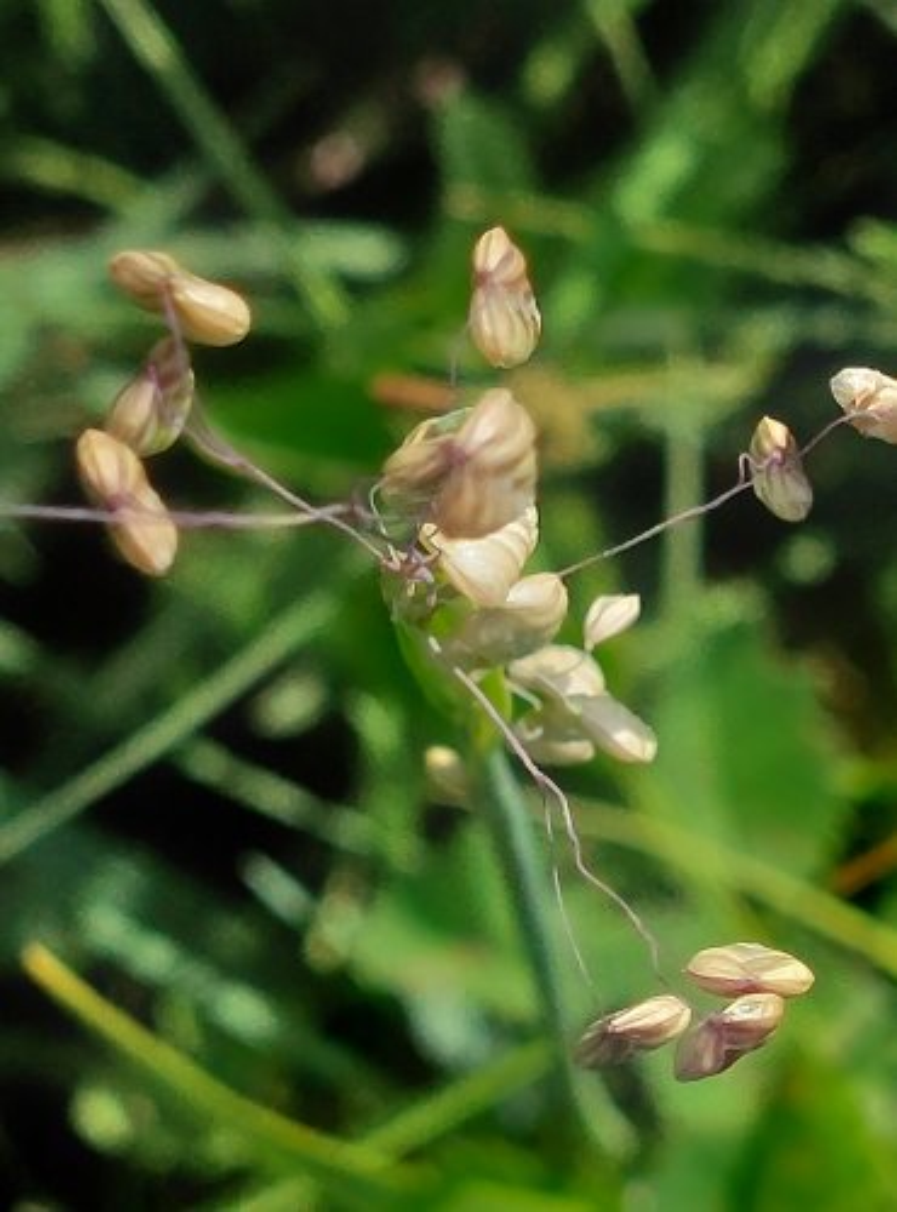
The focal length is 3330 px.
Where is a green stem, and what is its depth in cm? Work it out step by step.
Pixel: (541, 944)
Edge pixels: (488, 750), (609, 1152)
Apparent size = √((609 − 488)² + (1152 − 750)²) = 420 px
Physical size ≈ 1.2 cm
Depth = focal length × physical size ÷ apparent size = 3330 × 1.2 ÷ 420 = 9.5 cm
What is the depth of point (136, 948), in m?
0.14
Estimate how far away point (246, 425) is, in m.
0.14
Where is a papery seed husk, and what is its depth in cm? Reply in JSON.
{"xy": [488, 469], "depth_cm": 8.0}
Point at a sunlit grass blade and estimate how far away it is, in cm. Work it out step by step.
Pixel: (221, 1099)
Edge pixels: (23, 963), (396, 1196)
Apparent size = √((396 − 23)² + (1196 − 963)²) = 440 px
Physical size ≈ 1.6 cm
Depth = focal length × physical size ÷ apparent size = 3330 × 1.6 ÷ 440 = 12.1 cm
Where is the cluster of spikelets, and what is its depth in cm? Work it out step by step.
Pixel: (500, 539)
Edge pixels: (481, 238), (553, 762)
Apparent size = √((553 − 481)² + (762 − 238)²) = 529 px
Physical size ≈ 1.3 cm
Depth = focal length × physical size ÷ apparent size = 3330 × 1.3 ÷ 529 = 8.2 cm
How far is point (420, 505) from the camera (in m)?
0.08
